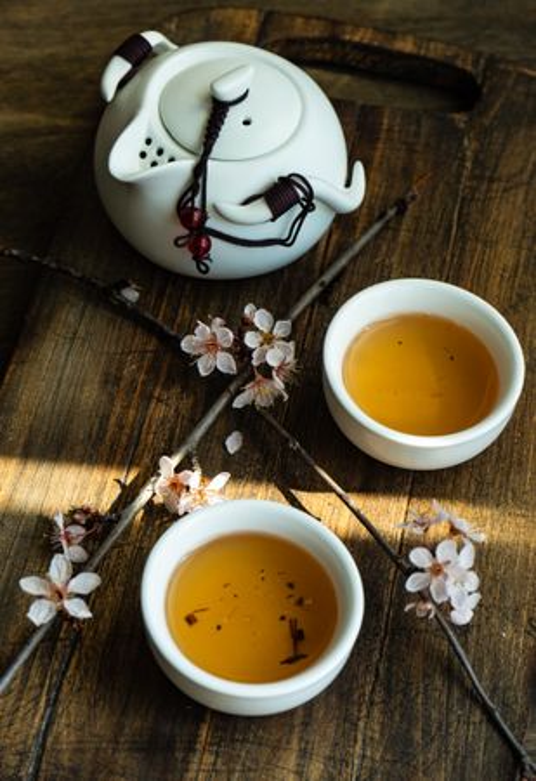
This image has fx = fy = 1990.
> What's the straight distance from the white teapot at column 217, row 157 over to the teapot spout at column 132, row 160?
3.5 centimeters
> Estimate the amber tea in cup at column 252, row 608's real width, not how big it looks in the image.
6.2 centimeters
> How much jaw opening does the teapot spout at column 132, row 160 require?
3.2 centimeters
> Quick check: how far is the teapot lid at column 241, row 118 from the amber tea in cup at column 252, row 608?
19.8 centimeters
